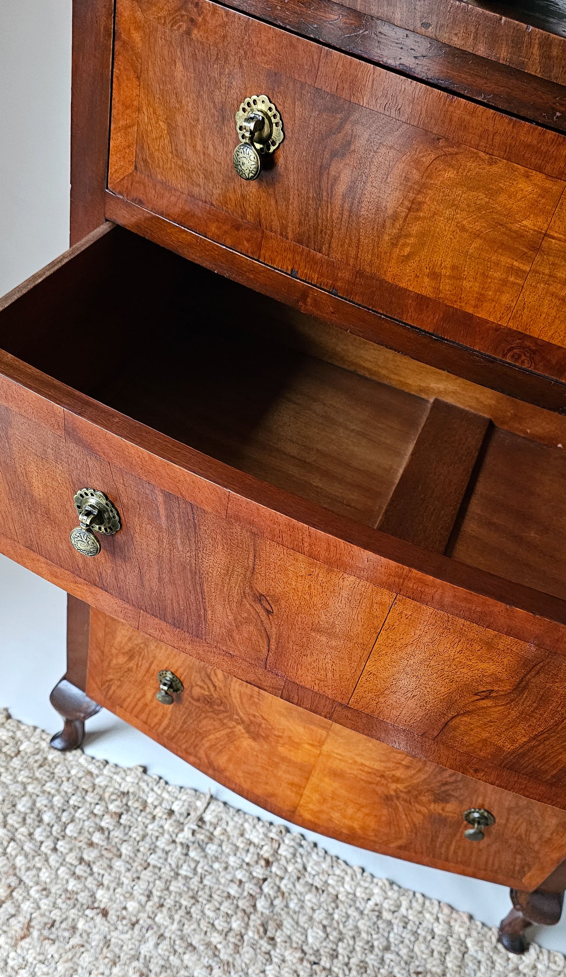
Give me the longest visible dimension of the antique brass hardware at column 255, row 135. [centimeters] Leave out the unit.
6.7

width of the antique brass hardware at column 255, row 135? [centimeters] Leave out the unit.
3.7

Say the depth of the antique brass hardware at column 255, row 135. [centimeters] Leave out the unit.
100.9

